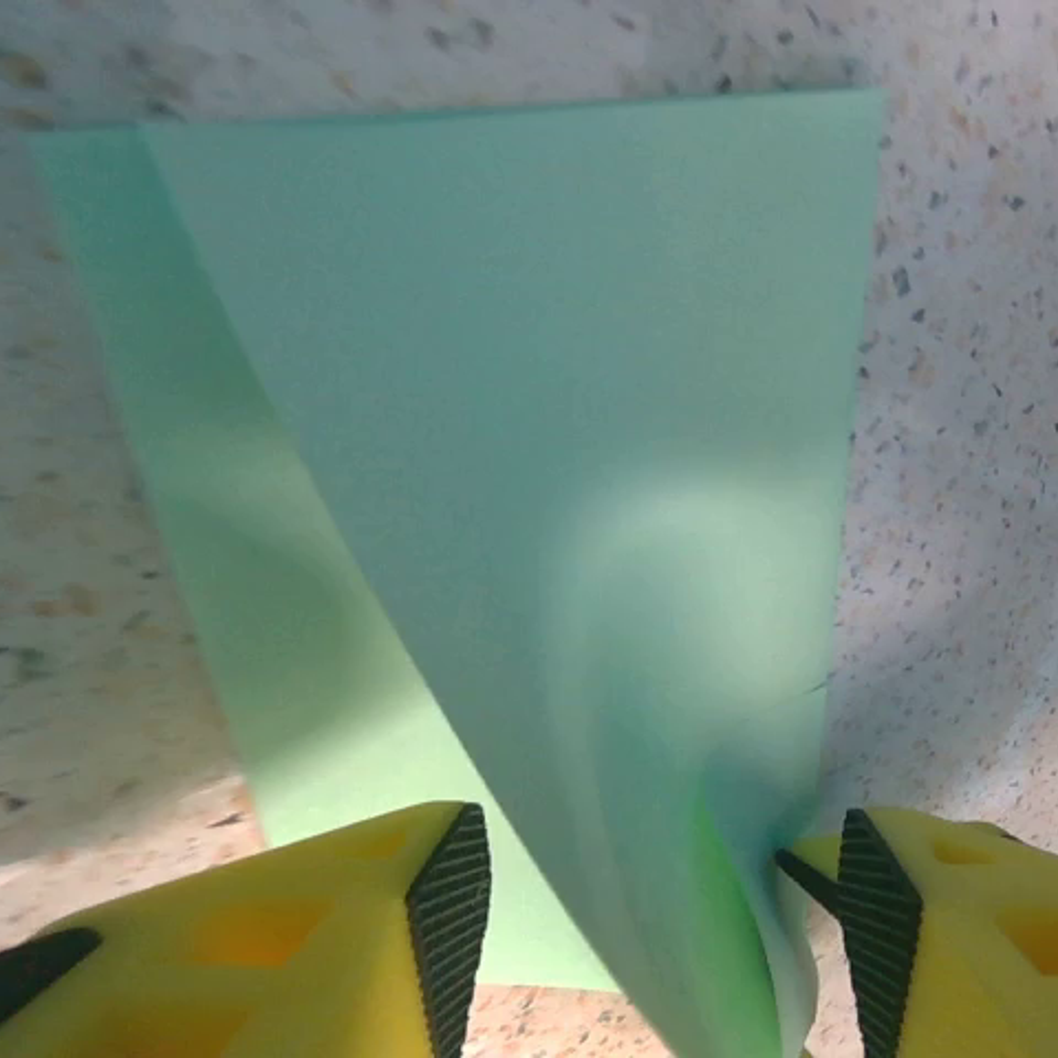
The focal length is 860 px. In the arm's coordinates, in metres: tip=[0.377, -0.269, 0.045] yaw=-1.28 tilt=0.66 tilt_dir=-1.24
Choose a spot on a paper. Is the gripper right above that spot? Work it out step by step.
Paper: pixel (565, 419)
Where the gripper would land: (511, 688)
Error right in the image ≈ 0.009 m
Error up in the image ≈ 0.037 m
Image right, in the arm's axes = (cos(yaw), sin(yaw)) = (cos(-1.28), sin(-1.28)) = (0.287, -0.958)
Image up, in the arm's axes = (-sin(yaw), cos(yaw)) = (0.958, 0.287)
Move = error right × image right + error up × image up = 0.009 × (0.287, -0.958) + 0.037 × (0.958, 0.287) = (0.038, 0.002) m
New position = tip + move = (0.377, -0.269) + (0.038, 0.002) = (0.415, -0.267) m
Length of the move = √(0.038² + 0.002²) = 0.038 m
Lined up (within 0.02 m)? 0.038 ≥ 0.02, so no
